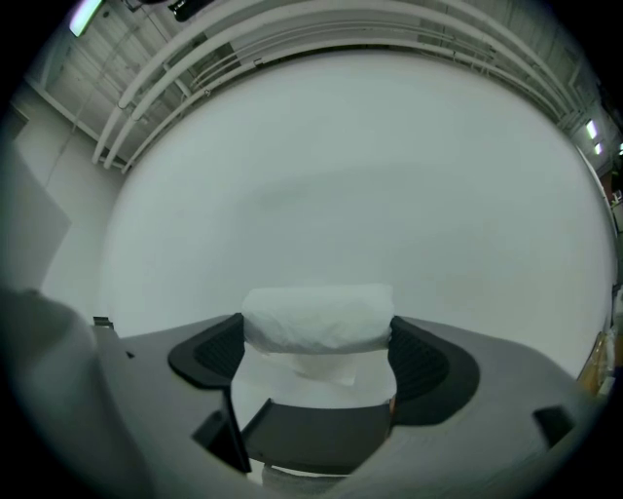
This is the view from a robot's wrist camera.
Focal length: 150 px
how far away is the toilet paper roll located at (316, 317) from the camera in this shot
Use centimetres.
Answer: About 7.6 cm
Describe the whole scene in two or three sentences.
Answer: A fisheye view from a gripper shows its two grey jaws with black pads holding a white roll between them. A large, blank white surface fills most of the view behind it. Pale pipes run along the ceiling at the top, with bright lights near the upper corners.
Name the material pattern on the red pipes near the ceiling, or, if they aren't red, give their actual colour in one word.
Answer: White
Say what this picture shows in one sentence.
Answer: A gripper with black ridged fingertips holds a white, paper-like roll in front of a large, plain white surface.
